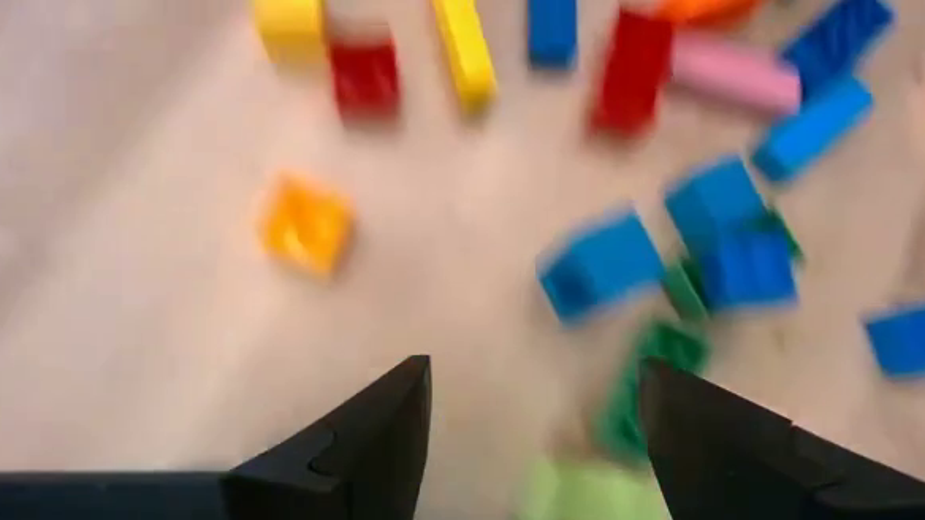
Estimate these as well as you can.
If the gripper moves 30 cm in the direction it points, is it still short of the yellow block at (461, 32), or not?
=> nope
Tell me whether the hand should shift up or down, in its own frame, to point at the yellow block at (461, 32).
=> up
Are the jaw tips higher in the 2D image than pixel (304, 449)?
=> yep
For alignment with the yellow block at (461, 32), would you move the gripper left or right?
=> left
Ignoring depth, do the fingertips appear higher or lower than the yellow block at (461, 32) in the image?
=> lower
